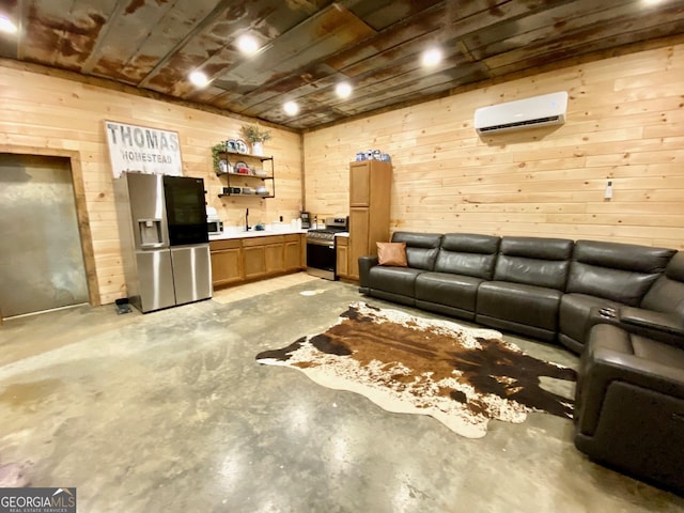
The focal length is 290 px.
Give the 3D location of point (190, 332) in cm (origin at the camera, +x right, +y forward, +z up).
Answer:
(-164, 319, -83)

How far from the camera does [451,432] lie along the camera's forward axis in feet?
5.94

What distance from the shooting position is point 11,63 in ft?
10.4

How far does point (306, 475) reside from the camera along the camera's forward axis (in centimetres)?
153

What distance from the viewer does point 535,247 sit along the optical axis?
3.44 metres

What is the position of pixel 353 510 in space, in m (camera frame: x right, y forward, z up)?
(0.05, 1.34, -1.16)

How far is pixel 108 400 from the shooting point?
2.10 meters

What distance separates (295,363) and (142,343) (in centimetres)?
163

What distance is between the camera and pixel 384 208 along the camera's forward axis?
4.84m

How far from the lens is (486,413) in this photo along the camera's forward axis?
6.43 feet

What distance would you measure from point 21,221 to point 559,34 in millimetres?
6228

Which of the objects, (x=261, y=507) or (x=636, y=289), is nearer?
(x=261, y=507)

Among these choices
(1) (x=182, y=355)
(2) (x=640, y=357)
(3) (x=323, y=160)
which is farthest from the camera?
(3) (x=323, y=160)

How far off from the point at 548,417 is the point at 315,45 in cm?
369

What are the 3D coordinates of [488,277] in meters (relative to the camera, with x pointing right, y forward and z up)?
(1.86, 3.72, -0.26)

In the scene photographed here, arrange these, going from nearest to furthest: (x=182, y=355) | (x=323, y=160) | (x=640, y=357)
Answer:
(x=640, y=357) < (x=182, y=355) < (x=323, y=160)

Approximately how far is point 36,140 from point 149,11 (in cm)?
225

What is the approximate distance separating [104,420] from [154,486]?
0.77 metres

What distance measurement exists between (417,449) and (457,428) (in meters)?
0.33

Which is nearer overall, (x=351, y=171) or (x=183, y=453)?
(x=183, y=453)

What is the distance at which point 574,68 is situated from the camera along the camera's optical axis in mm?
3256

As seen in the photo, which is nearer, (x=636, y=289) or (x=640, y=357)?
(x=640, y=357)

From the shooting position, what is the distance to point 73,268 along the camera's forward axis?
12.9ft
